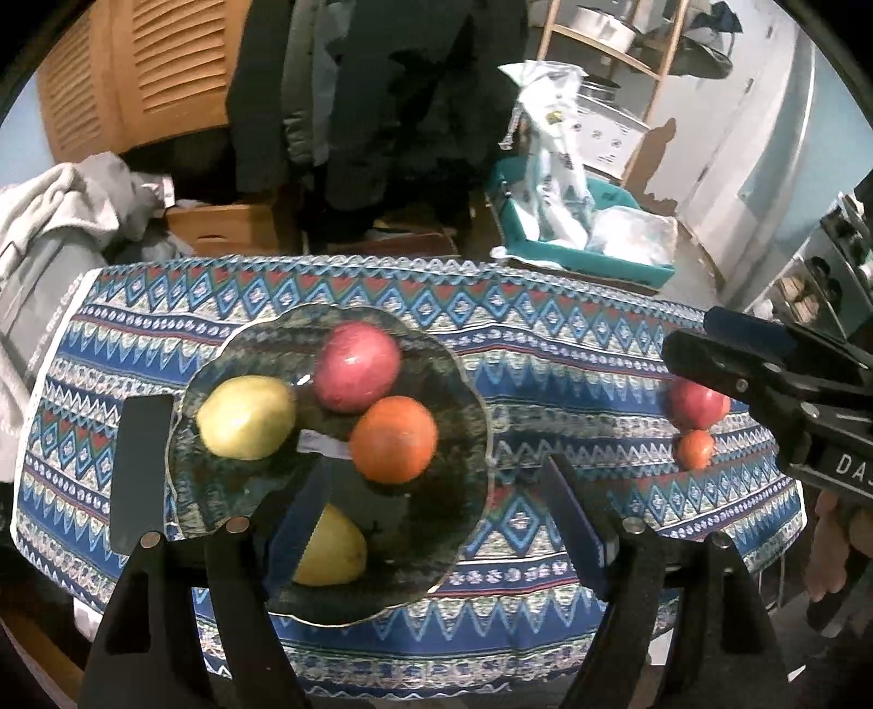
If the photo were cut vertically halfway between the yellow pear and the small orange @ 694,449, would the yellow pear be on the left or right piece? left
A point one quarter of the way from the small orange @ 694,449 toward the yellow pear lies on which side of the small orange @ 694,449, right or left? left
